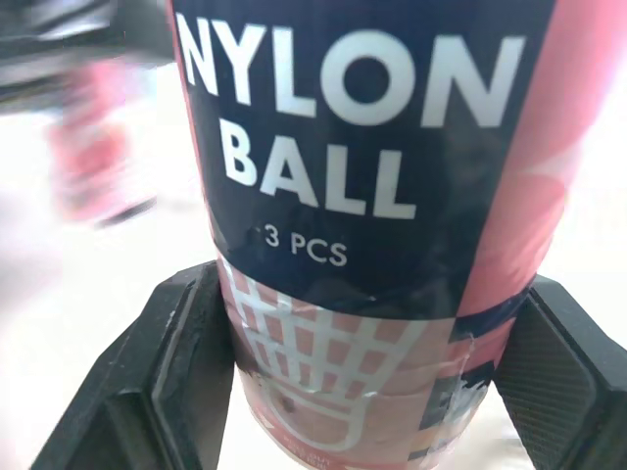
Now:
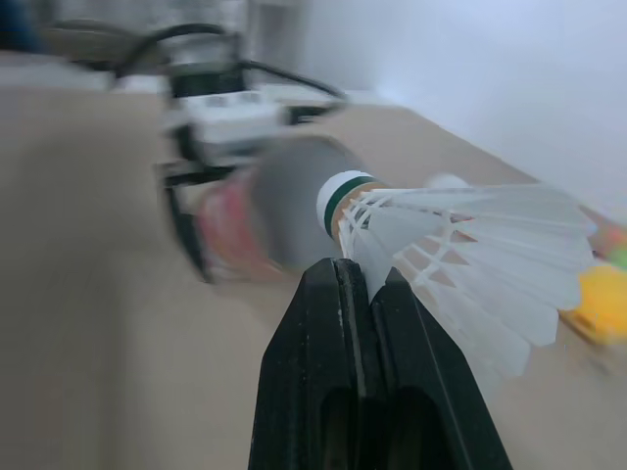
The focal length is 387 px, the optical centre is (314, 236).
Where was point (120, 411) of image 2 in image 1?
out of view
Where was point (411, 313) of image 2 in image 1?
on the gripper
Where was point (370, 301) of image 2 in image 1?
on the gripper
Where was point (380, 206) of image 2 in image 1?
moved
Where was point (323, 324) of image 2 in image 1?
on the gripper
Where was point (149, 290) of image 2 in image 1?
out of view
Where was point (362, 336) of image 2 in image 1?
on the gripper
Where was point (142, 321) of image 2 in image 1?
out of view
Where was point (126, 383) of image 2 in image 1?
out of view
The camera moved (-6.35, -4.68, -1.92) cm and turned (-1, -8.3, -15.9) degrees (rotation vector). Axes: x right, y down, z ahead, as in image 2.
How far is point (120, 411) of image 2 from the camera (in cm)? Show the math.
Match in image 1: out of view, so can't triangulate
Depth ~ 20.0 cm
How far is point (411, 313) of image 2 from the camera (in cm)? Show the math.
Match in image 1: it moves with the camera, so can't triangulate
Depth ~ 6.8 cm
